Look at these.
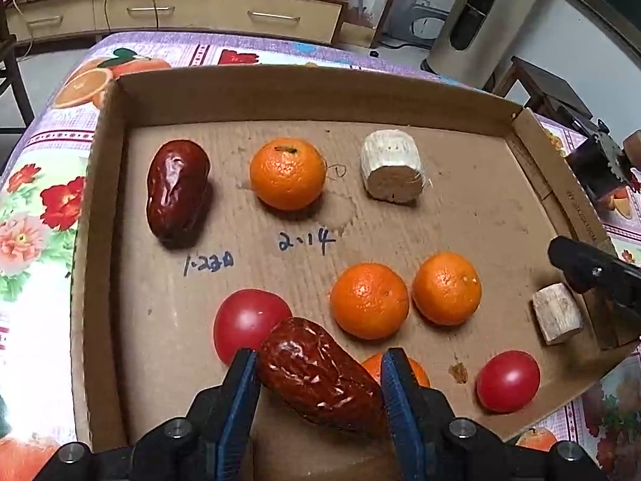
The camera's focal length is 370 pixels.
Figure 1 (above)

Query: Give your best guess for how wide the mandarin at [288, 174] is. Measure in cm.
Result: 3.6 cm
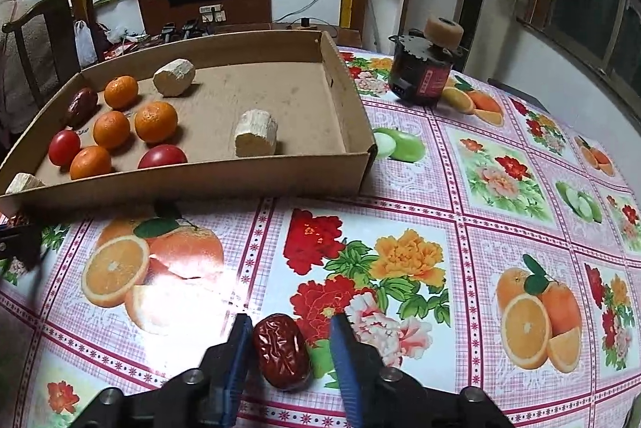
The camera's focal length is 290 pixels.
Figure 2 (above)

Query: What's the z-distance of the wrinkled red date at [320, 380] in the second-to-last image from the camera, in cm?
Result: 10.3 cm
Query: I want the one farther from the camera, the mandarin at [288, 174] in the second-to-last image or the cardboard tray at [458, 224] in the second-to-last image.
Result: the cardboard tray
